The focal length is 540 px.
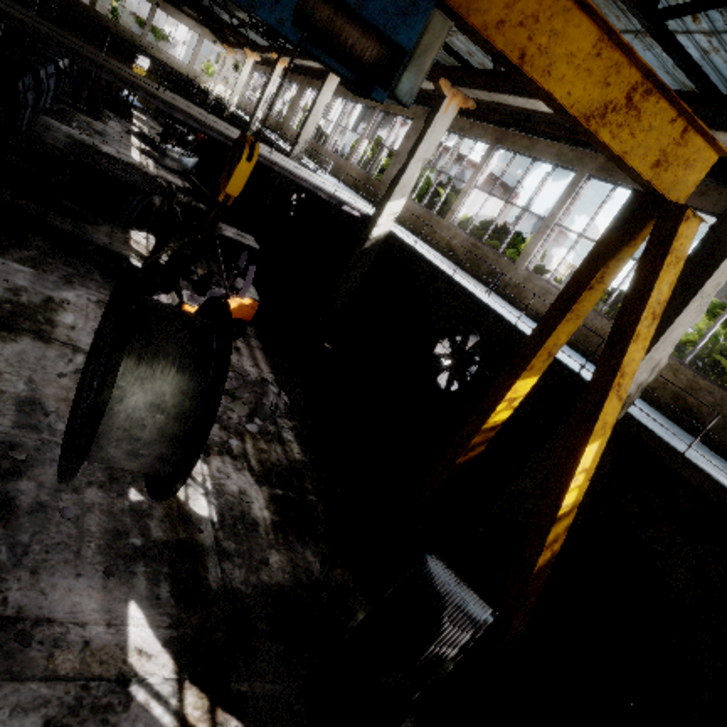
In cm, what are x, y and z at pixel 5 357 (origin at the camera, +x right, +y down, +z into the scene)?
(-555, -8, 816)

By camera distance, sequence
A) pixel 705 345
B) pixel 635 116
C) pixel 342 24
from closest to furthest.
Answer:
pixel 342 24 < pixel 635 116 < pixel 705 345

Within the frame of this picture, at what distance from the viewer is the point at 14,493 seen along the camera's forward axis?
607 cm

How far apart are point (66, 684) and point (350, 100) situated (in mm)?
28496

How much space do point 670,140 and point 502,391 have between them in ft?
11.9

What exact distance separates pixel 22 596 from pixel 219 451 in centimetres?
408

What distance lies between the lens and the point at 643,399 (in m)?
10.5

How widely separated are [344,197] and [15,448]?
492 inches

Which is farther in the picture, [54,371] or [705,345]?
[705,345]

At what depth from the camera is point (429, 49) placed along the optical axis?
14.0ft

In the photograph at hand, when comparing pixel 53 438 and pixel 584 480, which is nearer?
pixel 584 480

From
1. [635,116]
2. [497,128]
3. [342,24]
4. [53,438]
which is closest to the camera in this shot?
[342,24]

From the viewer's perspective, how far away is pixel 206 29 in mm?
46927

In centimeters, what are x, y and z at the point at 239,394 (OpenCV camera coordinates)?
(-252, 65, 1080)

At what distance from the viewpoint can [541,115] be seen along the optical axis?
15461 millimetres

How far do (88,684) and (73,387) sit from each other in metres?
4.94

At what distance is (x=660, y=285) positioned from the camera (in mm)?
6090

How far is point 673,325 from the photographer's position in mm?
7342

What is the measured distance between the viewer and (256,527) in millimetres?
7810

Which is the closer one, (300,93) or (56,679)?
(56,679)

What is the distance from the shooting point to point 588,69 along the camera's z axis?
513cm

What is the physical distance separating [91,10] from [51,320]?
46307mm

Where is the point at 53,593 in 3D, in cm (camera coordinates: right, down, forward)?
(-318, 236, 528)
